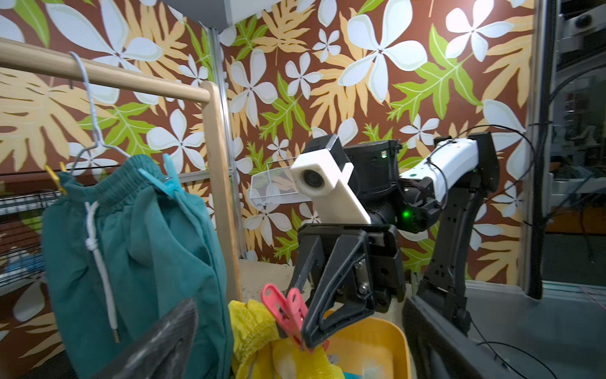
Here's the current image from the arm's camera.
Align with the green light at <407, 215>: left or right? right
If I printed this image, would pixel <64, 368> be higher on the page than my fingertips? no
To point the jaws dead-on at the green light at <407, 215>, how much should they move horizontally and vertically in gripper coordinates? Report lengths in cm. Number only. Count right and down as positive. (13.7, 6.7)
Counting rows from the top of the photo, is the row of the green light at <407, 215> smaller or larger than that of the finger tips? smaller
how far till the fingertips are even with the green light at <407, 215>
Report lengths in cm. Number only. 16.8
